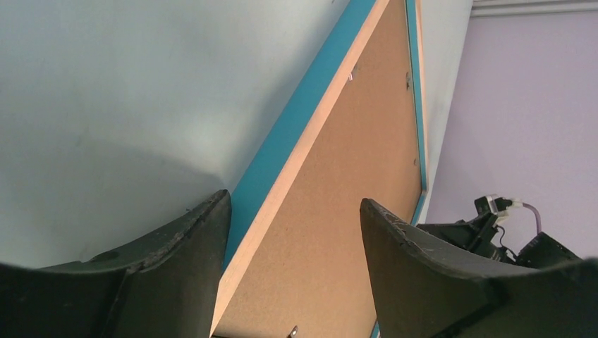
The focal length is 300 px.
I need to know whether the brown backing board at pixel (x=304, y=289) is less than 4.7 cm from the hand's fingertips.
No
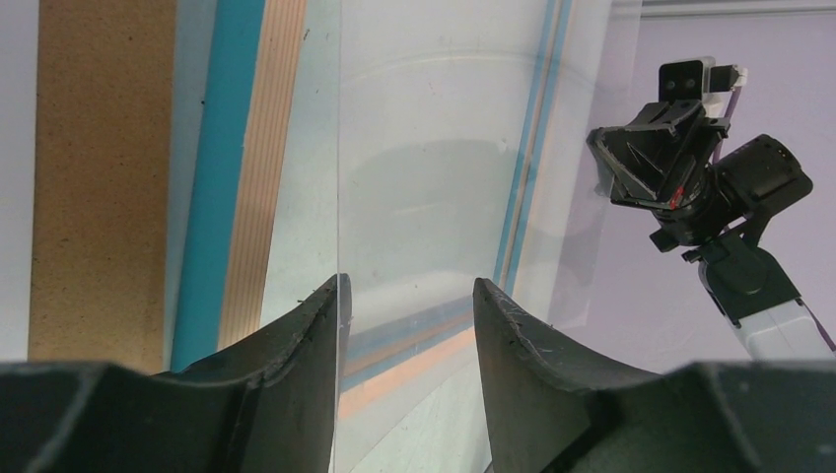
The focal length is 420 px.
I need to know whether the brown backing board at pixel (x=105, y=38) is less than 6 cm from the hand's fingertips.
No
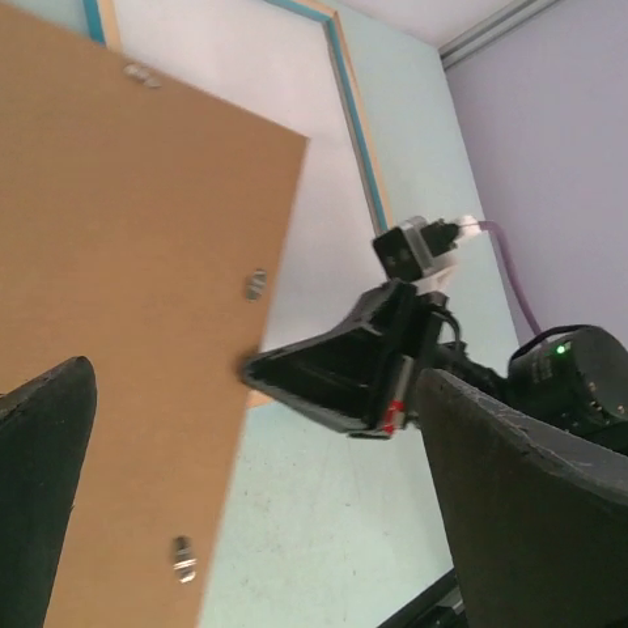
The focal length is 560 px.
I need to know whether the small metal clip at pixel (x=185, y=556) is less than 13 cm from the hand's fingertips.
No
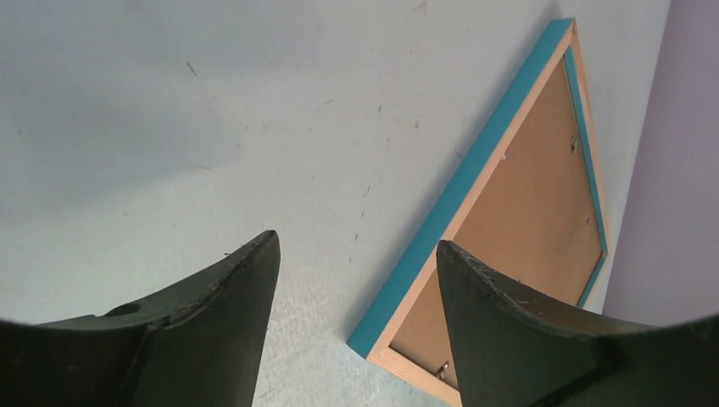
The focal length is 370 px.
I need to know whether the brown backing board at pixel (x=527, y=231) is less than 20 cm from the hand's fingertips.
No
